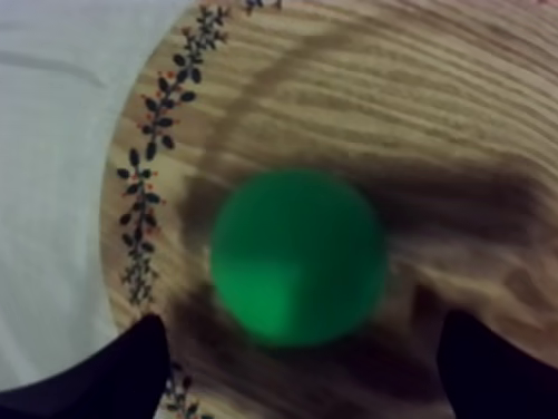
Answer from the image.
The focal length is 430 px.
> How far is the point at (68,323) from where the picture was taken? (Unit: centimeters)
27.2 centimeters
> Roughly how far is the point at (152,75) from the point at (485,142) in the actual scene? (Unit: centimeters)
16.7 centimeters
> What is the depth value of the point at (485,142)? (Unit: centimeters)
17.5 centimeters
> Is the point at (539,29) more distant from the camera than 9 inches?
nope
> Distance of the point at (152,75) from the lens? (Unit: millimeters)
211 millimeters
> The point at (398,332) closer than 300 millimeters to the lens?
yep
